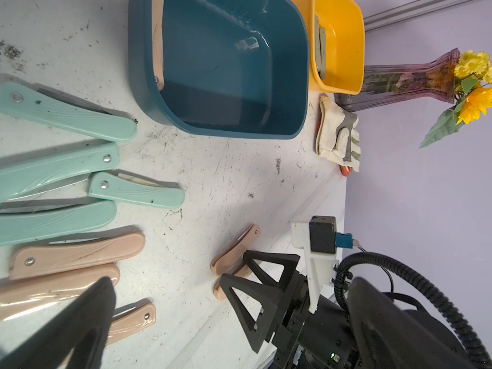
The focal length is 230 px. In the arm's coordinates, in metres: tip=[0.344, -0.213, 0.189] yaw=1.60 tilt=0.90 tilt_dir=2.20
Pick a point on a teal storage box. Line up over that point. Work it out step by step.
Teal storage box: at (234, 30)
Spot straight below the gripper: (105, 218)
Offset right in the image ≈ 0.162 m
Offset up in the image ≈ 0.211 m
Image right, in the arm's axes = (cos(yaw), sin(yaw)) = (cos(1.60), sin(1.60)) = (-0.029, 1.000)
Image up, in the arm's axes = (-sin(yaw), cos(yaw)) = (-1.000, -0.029)
Move = offset right × image right + offset up × image up = 0.162 × (-0.029, 1.000) + 0.211 × (-1.000, -0.029) = (-0.216, 0.156) m
New position = tip + move = (0.344, -0.213) + (-0.216, 0.156) = (0.128, -0.057) m
Distance to move = √((-0.216)² + 0.156²) = 0.266 m
Already lined up (within 0.02 m)? 0.266 ≥ 0.02, so no
